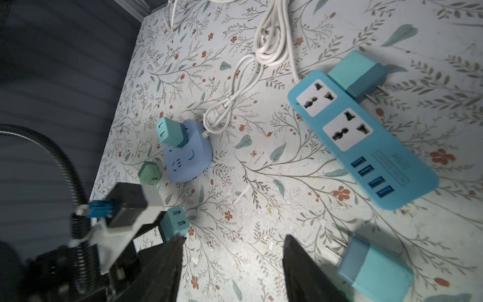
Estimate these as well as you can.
The teal power strip is fixed in place; which horizontal direction should the socket block at pixel (188, 154) be shifted to reach it?
Answer:
Right
Against the socket block at pixel (188, 154), is the teal power strip nearer to or farther from the camera? Reply closer or farther.
Answer:
Closer
